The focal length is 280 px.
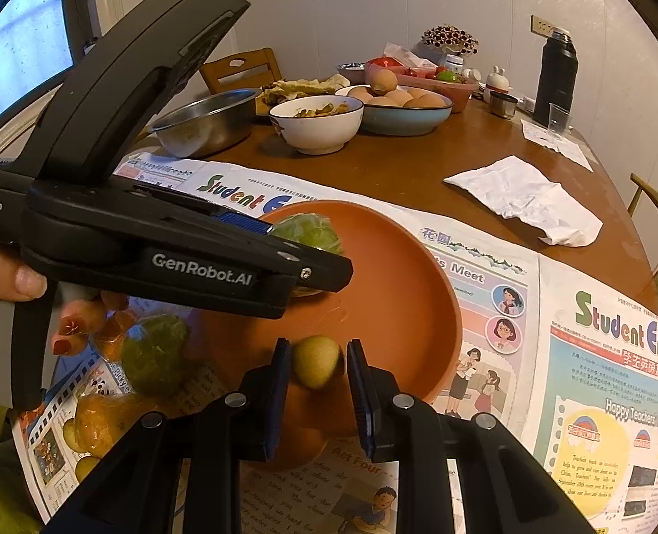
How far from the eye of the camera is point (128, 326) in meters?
0.131

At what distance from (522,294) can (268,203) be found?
0.225m

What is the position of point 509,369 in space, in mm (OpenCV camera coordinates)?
(107, 58, 130)

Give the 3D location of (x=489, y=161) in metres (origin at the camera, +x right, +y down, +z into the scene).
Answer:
(0.214, -0.142, 0.306)

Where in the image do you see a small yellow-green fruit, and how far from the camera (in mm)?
[318, 364], 108 mm

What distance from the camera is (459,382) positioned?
0.425 feet

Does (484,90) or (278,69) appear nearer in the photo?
(484,90)

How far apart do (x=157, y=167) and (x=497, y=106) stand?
684 mm

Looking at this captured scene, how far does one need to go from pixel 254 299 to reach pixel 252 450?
42 mm

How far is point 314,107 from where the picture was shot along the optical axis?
34.2 cm

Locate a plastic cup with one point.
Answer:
(559,116)

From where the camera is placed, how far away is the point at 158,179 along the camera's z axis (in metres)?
0.329

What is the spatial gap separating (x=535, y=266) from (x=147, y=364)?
27.3cm

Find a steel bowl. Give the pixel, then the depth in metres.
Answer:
(208,121), 0.305 metres

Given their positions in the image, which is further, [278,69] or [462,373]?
[278,69]

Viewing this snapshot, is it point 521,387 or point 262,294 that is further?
point 521,387

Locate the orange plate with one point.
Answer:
[403, 297]

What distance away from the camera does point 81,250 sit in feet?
0.148

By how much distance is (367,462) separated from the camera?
4.17 inches

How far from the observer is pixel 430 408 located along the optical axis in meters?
0.069

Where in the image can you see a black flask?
(554, 72)

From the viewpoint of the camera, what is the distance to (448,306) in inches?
5.31
